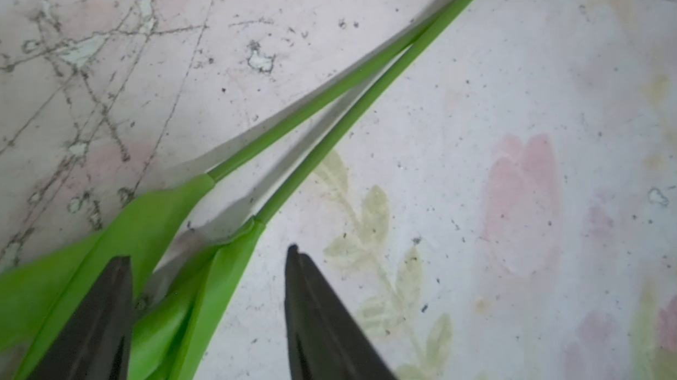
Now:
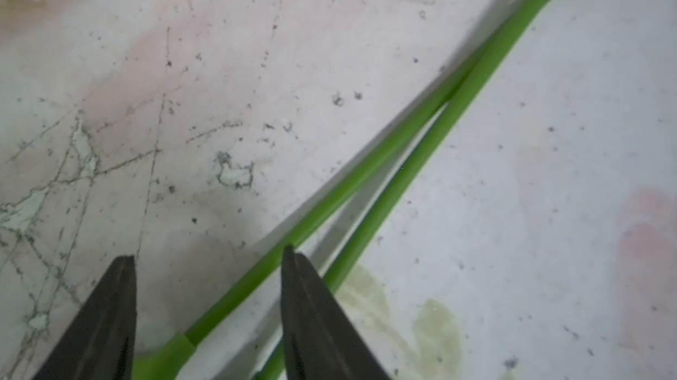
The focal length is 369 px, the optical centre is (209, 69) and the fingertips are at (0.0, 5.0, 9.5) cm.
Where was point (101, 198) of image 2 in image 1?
[153, 54]
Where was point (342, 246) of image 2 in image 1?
[325, 134]
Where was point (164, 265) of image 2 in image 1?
[193, 121]
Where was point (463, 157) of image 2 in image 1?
[413, 88]
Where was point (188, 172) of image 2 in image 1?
[226, 50]
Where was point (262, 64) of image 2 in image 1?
out of view
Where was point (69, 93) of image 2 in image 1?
out of view
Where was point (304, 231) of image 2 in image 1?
[301, 115]
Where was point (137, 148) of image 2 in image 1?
[189, 21]
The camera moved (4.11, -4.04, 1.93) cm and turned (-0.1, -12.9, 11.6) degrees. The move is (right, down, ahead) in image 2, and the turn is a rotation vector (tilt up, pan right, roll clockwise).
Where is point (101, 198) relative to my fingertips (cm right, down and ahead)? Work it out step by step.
Match in image 1: (153, 54)
Lens distortion: small
With the camera's turn undone = (153, 54) rotated by (0.1, 12.9, -11.6) degrees = (234, 57)
Disparity in y = 57 - 198 = -141 px
Pixels from centre = 57 - 69 = -12 px
Depth = (focal length * move down - pixels from centre * move ahead) / disparity = (369 * (-4.04) - (-12) * 1.93) / (-141) = (-1490.76 - (-23.16)) / (-141) = -1467.6 / (-141) = 10.4 cm
Right of the camera ~ -3.0 cm
Down from the camera ~ 3.4 cm
From the fingertips = (right, down, depth) - fingertips = (-3.0, 3.4, 10.4) - (0.0, 5.0, 9.5) = (-3.0, -1.6, 0.9) cm
Is that point where the fingertips would close? no
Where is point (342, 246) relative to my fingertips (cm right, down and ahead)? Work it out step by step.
Match in image 1: (325, 134)
Lens distortion: small
With the camera's turn undone = (325, 134) rotated by (0.1, 12.9, -11.6) degrees = (437, 104)
Disparity in y = 104 - 246 = -142 px
Pixels from centre = 104 - 69 = 35 px
Depth = (focal length * move down - pixels from centre * move ahead) / disparity = (369 * (-4.04) - 35 * 1.93) / (-142) = (-1490.76 - 67.55) / (-142) = -1558.31 / (-142) = 11.0 cm
Right of the camera ~ 4.0 cm
Down from the camera ~ 5.0 cm
From the fingertips = (right, down, depth) - fingertips = (4.0, 5.0, 11.0) - (0.0, 5.0, 9.5) = (4.0, 0.0, 1.5) cm
Is that point where the fingertips would close? maybe
